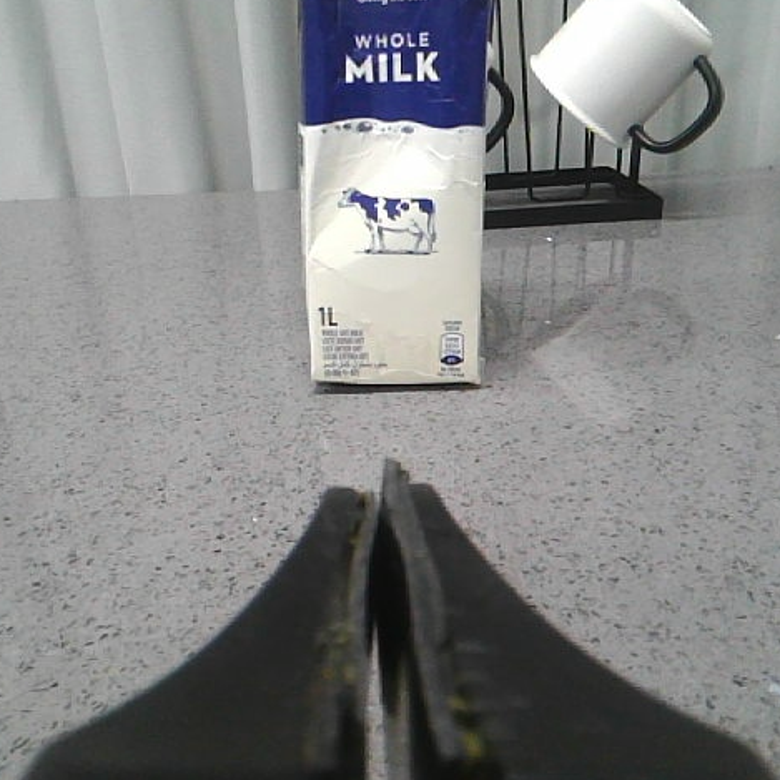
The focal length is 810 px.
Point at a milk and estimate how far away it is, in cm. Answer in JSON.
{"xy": [394, 188], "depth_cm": 32.3}
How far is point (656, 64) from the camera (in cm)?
52.6
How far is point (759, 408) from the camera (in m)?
0.33
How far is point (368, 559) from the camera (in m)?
0.10
